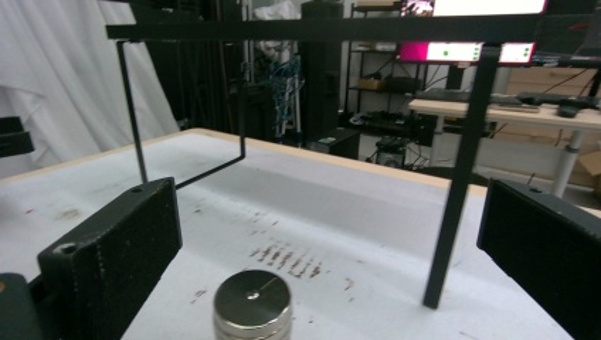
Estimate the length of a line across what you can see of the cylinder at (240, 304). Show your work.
Physical span ≈ 3.9 cm
Edge pixels: (213, 304), (291, 304)
Apparent span = 291 − 213 = 78 px
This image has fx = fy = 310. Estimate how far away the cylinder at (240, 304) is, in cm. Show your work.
Depth = focal length × physical span ÷ apparent span = 310 × 3.9 ÷ 78 = 15.5 cm
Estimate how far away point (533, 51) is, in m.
1.331
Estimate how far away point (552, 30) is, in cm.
131.4
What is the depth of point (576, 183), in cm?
204.8
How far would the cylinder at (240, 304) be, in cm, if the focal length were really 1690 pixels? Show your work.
Depth = focal length × physical span ÷ apparent span = 1690 × 3.9 ÷ 78 = 84.5 cm
